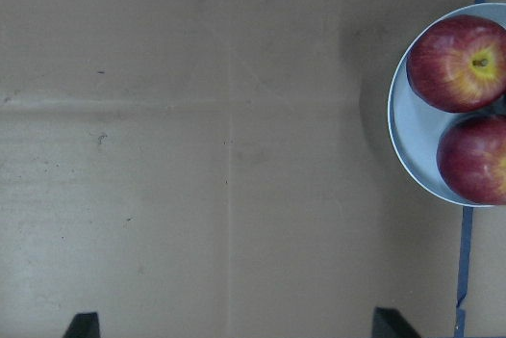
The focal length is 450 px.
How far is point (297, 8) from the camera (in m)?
0.41
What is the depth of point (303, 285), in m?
0.44
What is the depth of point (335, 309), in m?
0.45
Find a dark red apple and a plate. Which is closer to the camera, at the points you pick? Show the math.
Dark red apple: at (455, 65), depth: about 35.0 cm
Plate: at (417, 125), depth: about 41.4 cm
Depths: 35.0 < 41.4
Closer: dark red apple
